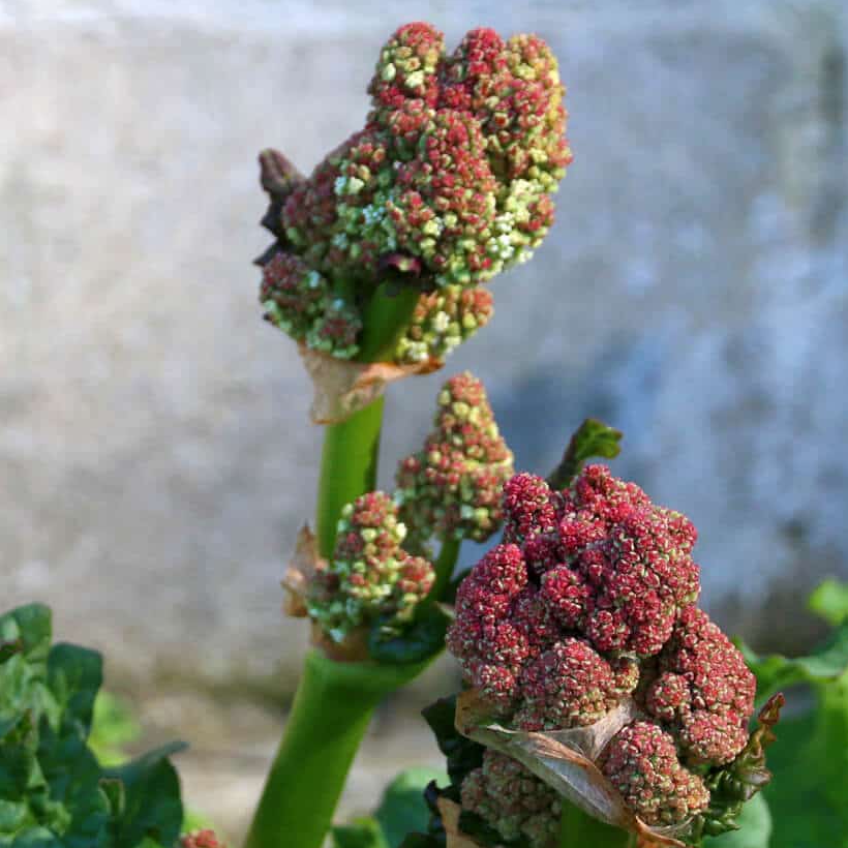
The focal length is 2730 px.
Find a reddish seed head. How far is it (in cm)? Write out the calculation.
Pixel: (431, 184)
Edges: (315, 345), (531, 39)
Size in pixels = √((531 − 315)² + (345 − 39)²) = 375 px
True size ≈ 9.4 cm
Depth = focal length × true size / size in pixels = 2730 × 9.4 / 375 = 68.4 cm
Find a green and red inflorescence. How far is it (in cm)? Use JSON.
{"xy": [595, 701], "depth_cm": 65.4}
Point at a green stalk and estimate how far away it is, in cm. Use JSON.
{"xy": [305, 751], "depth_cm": 77.9}
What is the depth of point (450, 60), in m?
0.693
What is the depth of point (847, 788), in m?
0.993
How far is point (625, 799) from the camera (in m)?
0.661
